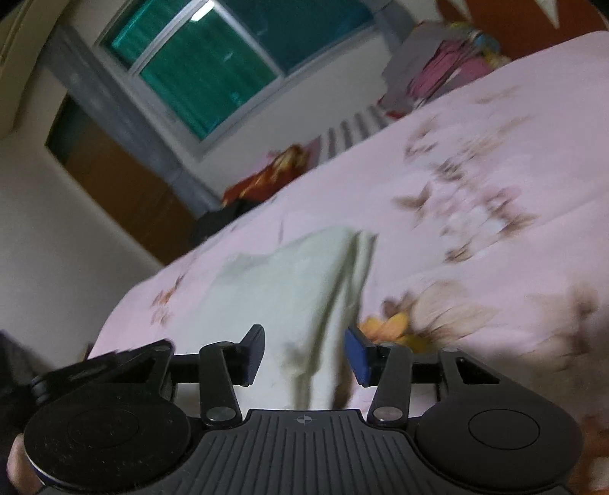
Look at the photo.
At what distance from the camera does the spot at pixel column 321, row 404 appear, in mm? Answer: Roughly 182 millimetres from the viewpoint.
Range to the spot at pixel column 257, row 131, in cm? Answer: I'd estimate 174.7 centimetres.
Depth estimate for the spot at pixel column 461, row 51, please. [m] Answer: 0.771 metres or so.
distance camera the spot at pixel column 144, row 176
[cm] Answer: The camera is 195.1 centimetres from the spot at pixel column 144, row 176.
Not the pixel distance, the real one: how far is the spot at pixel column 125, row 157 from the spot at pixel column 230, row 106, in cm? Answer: About 98.4 centimetres, straight-line.
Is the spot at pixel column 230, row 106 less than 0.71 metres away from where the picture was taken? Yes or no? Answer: No.
